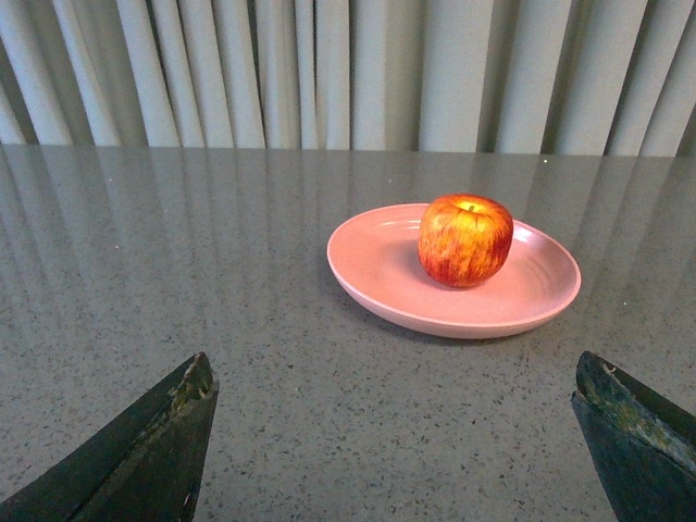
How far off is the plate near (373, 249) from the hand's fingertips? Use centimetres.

28.6 cm.

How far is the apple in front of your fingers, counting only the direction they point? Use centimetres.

19.3 cm.

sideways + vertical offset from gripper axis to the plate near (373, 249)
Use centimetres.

Right 1.4 cm / down 10.9 cm.

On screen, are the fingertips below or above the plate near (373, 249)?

Below.

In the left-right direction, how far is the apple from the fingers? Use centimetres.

Right 7.2 cm.

